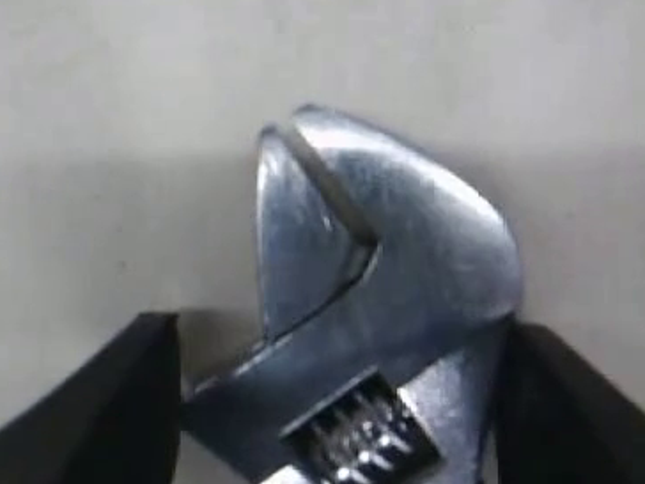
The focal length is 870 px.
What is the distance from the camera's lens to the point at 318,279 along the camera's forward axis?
118 mm

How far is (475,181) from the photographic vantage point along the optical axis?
0.123 metres

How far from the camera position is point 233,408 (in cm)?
12.1

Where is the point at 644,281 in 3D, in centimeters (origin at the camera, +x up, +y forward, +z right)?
(-0.5, 12.6, 4.6)

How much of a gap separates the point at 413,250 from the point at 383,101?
0.022 metres

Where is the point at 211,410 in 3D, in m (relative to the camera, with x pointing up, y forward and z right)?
(-0.023, 0.121, -0.015)

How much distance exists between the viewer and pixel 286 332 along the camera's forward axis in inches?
4.73

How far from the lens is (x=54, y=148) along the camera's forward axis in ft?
0.397

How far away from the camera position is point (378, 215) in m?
0.116

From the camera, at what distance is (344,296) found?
118 mm

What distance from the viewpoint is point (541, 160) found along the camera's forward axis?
12.3cm

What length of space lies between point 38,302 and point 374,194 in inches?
1.95

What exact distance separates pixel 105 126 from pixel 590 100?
6.8 cm

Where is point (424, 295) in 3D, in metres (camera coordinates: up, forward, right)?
(-0.007, 0.119, 0.014)

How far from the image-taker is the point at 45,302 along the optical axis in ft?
0.406

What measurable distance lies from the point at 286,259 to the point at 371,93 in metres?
0.026

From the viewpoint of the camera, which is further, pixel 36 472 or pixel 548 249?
pixel 548 249

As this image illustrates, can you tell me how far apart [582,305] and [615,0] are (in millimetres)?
43

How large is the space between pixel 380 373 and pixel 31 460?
0.053 m

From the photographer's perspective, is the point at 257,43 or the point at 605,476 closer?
the point at 605,476
